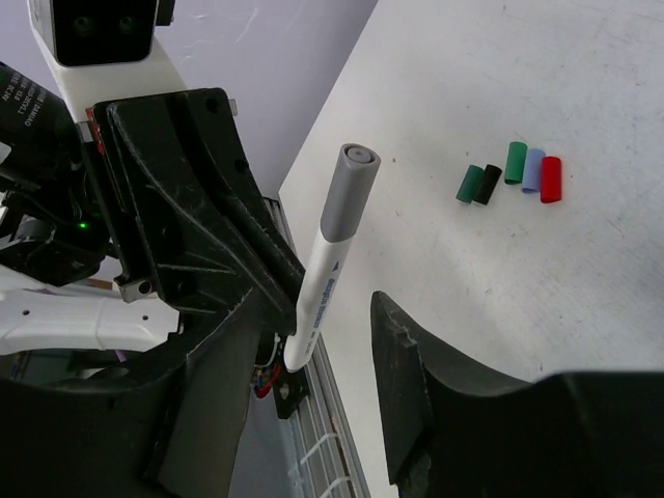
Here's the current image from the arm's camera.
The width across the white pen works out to 0.4 inches.
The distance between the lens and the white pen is 4.5 inches.
